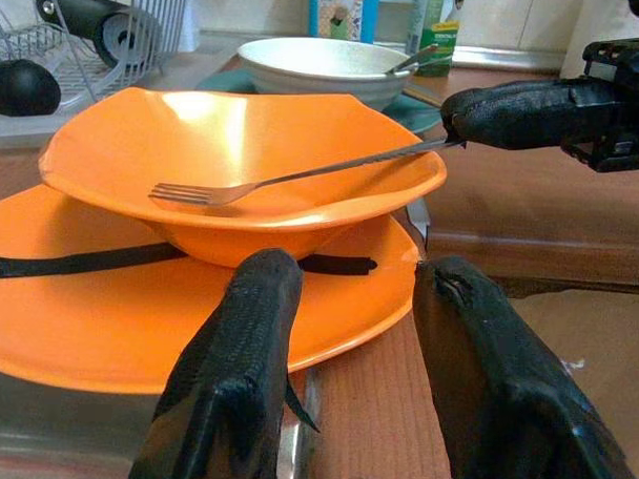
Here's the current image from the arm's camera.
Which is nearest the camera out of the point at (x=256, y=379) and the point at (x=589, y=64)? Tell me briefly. The nearer one is the point at (x=256, y=379).
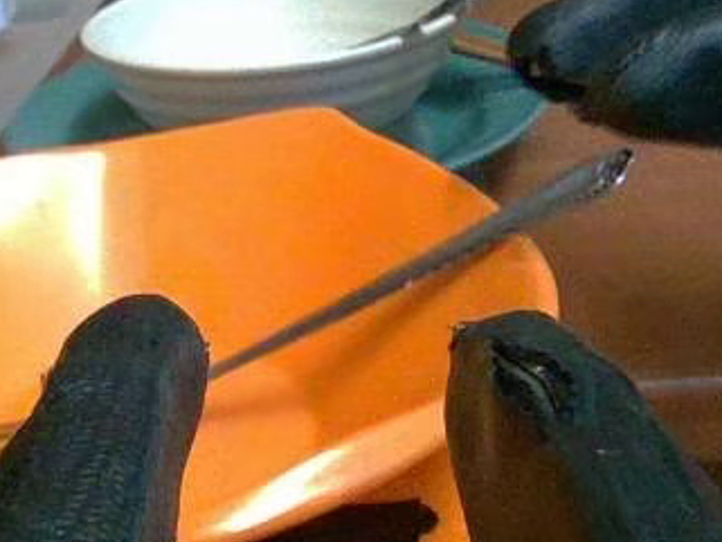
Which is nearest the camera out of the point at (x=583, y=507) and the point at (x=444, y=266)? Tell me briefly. The nearer one is the point at (x=583, y=507).
